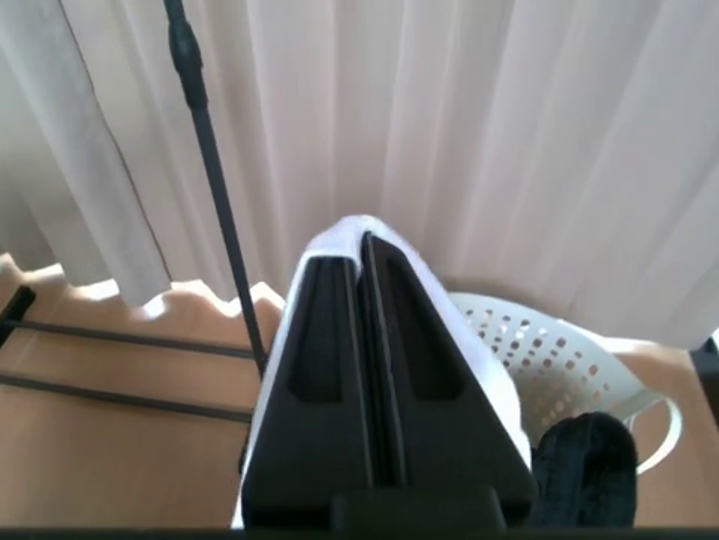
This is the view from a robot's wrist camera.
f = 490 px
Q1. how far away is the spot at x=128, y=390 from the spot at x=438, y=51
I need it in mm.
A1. 995

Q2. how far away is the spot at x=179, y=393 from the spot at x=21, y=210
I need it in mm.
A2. 628

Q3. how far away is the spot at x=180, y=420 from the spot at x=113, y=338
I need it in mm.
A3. 313

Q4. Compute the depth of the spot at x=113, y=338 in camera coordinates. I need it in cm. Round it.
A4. 122

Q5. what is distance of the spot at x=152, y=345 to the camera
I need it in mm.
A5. 1214

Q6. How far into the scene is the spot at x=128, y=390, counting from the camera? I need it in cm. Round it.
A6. 113

